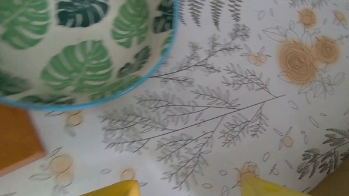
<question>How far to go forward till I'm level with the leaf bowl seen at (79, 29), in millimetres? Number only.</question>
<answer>98</answer>
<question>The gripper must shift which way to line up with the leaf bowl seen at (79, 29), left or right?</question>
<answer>left</answer>
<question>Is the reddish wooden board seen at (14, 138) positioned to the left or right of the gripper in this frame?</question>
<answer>left</answer>
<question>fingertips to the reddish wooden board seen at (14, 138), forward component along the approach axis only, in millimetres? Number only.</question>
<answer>37</answer>
